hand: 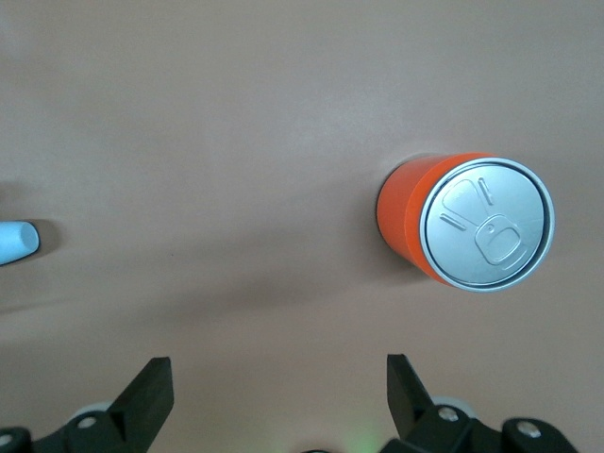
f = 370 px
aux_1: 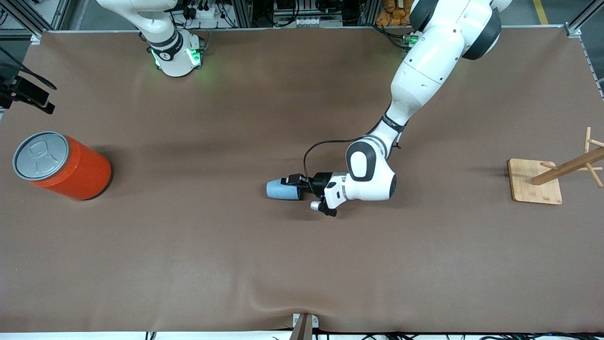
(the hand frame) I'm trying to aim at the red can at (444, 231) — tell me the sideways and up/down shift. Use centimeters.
To aim the arm at the red can at (444, 231), jog it 18.0 cm to the right and 2.4 cm up.
